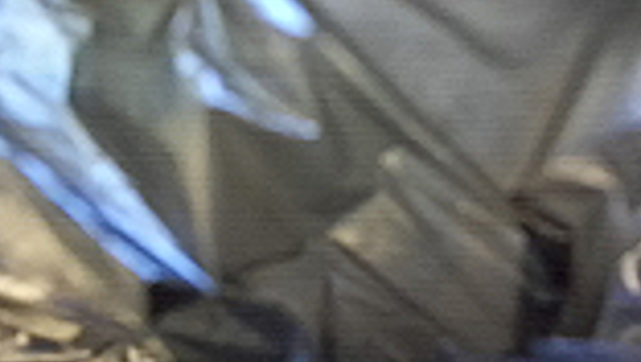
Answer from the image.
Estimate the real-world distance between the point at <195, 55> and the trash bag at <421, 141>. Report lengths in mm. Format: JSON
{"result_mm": 106}
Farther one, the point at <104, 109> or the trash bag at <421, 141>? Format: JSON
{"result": "trash bag at <421, 141>"}
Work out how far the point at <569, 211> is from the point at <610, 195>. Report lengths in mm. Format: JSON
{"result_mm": 13}
